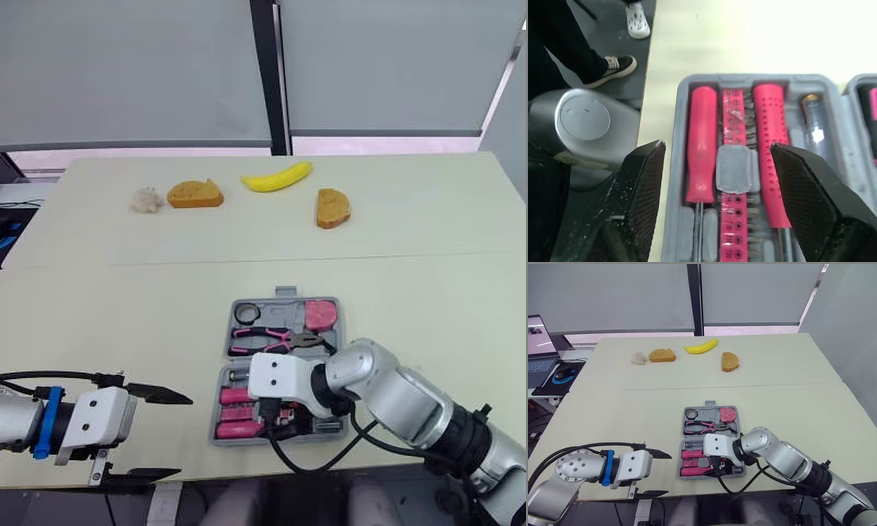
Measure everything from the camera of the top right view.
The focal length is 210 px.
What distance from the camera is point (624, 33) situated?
3.750ft

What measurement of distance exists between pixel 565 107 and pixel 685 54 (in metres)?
0.145

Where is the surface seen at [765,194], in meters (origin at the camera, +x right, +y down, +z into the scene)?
(0.040, 0.040, 0.137)

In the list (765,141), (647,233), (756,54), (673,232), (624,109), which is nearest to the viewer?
(647,233)

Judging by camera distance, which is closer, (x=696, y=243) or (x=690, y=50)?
(x=696, y=243)

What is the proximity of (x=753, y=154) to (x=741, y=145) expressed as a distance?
10 mm

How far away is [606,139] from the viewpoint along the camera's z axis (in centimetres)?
25.7

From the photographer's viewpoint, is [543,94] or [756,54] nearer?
[756,54]

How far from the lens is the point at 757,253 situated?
129 mm

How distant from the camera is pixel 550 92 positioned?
0.246 m

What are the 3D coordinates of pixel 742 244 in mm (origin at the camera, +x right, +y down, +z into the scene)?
(24, 66, 126)

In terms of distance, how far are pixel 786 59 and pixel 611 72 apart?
961mm

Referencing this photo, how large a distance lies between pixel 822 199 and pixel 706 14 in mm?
218

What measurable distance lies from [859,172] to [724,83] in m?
0.108

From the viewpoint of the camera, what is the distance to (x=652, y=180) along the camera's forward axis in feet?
0.261

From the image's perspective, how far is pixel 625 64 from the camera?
100.4cm

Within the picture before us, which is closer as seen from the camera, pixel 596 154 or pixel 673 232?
pixel 673 232

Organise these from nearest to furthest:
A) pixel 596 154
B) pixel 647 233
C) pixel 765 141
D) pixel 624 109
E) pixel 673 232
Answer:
pixel 647 233 → pixel 673 232 → pixel 765 141 → pixel 596 154 → pixel 624 109

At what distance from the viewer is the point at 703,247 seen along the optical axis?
0.127 m

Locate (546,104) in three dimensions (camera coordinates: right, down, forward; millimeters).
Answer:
(-172, -31, 232)

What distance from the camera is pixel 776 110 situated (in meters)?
0.155

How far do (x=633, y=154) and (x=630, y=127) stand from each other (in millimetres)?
222

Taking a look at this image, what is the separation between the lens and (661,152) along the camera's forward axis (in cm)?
10.2
